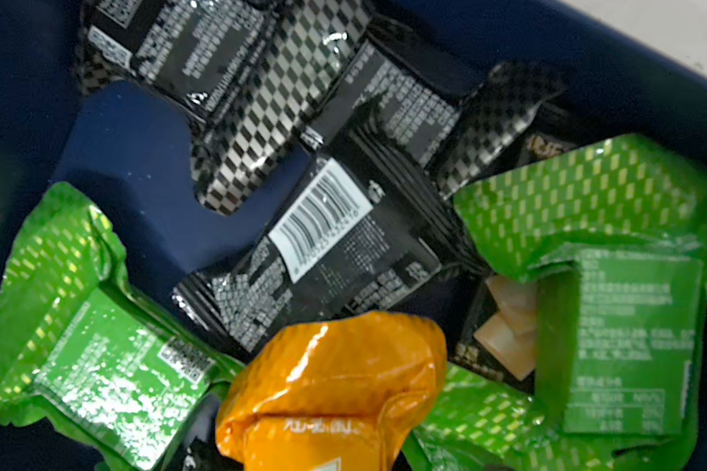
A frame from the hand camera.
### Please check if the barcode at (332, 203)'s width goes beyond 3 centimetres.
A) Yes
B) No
B

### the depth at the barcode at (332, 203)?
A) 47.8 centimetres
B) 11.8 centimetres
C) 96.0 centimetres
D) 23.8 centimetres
B

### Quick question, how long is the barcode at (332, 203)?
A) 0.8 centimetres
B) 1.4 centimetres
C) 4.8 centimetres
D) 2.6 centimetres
D

